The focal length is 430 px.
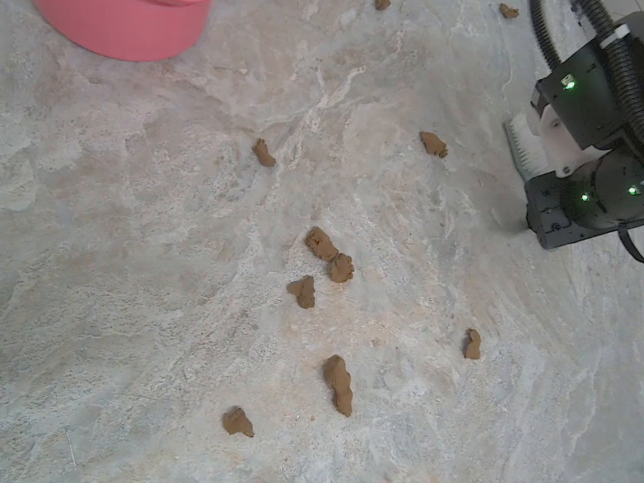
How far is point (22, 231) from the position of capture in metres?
0.29

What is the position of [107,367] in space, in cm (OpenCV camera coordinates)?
(-14.9, 8.2, 28.0)

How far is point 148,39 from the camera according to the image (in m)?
0.36

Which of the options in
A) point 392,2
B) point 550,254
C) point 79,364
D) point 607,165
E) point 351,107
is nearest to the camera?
point 79,364

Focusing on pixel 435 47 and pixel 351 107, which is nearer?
pixel 351 107

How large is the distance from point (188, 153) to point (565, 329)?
42.1cm

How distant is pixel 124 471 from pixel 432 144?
1.366ft

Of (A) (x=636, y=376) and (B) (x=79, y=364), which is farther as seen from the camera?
(A) (x=636, y=376)

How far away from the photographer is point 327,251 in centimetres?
38.5

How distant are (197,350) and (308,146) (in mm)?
213

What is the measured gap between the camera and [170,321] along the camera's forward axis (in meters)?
0.31

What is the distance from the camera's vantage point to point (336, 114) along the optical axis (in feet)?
1.50

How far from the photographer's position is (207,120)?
39.1 centimetres

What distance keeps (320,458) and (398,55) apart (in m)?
0.43

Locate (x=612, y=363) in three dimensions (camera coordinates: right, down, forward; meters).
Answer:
(0.314, 0.126, 0.481)

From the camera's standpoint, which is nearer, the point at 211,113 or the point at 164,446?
the point at 164,446

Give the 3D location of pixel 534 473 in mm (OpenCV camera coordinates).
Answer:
(190, 197, 386)

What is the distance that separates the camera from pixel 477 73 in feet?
1.93

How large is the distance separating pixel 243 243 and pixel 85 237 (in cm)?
11.9

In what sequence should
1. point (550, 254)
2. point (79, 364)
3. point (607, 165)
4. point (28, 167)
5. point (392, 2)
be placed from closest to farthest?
point (79, 364) < point (28, 167) < point (607, 165) < point (550, 254) < point (392, 2)

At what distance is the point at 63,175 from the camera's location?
1.047ft

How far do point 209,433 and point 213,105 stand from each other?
0.878 feet

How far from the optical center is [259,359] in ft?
1.06
